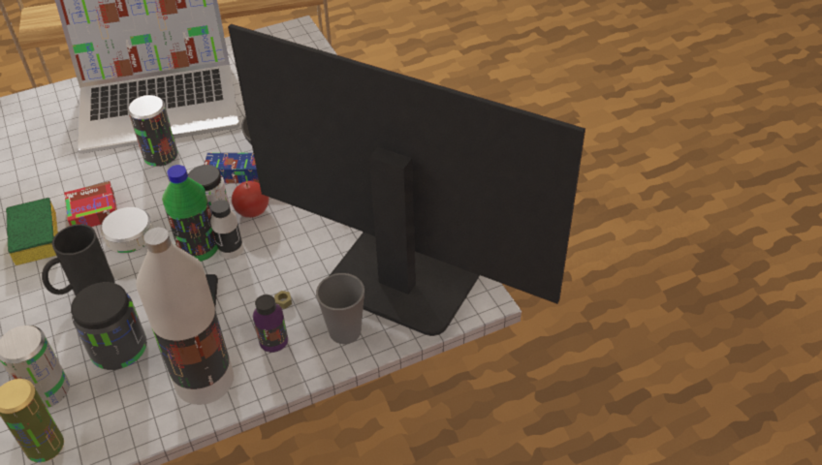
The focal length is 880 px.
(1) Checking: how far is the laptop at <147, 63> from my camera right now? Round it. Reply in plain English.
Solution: The range from the camera to the laptop at <147, 63> is 182 cm.
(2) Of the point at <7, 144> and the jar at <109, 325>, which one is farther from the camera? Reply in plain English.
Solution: In this photo, of the jar at <109, 325> and the point at <7, 144>, the more distant one is the point at <7, 144>.
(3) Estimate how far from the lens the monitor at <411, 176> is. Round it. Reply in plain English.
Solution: The depth of the monitor at <411, 176> is 125 cm.
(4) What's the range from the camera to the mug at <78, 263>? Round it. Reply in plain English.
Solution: From where the picture was taken, the mug at <78, 263> is about 136 cm away.
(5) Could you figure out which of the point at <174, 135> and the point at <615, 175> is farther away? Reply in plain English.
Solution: Seen from the camera, of the point at <174, 135> and the point at <615, 175> the further one is the point at <615, 175>.
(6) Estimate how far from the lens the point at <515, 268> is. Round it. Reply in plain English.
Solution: The estimated depth of the point at <515, 268> from the camera is 128 cm.
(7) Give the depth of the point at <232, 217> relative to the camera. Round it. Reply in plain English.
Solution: From the lens, the point at <232, 217> is about 144 cm away.
